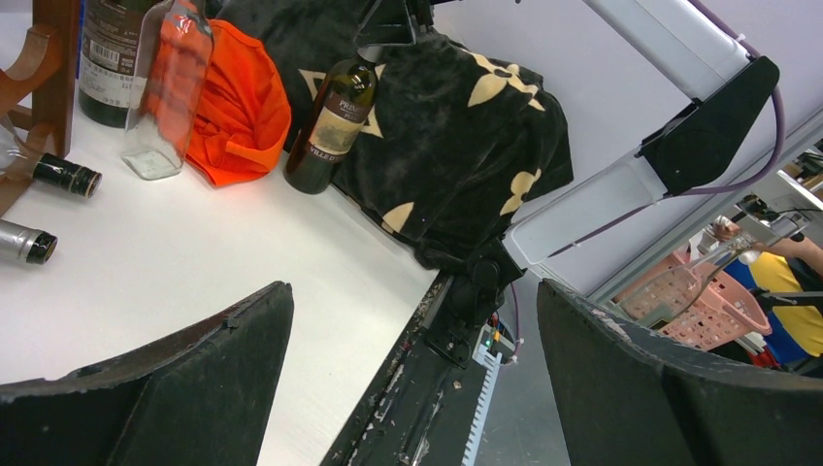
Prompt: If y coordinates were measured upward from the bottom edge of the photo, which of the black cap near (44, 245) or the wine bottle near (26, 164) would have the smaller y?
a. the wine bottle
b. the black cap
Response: b

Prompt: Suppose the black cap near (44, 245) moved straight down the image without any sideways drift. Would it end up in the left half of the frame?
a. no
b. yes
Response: b

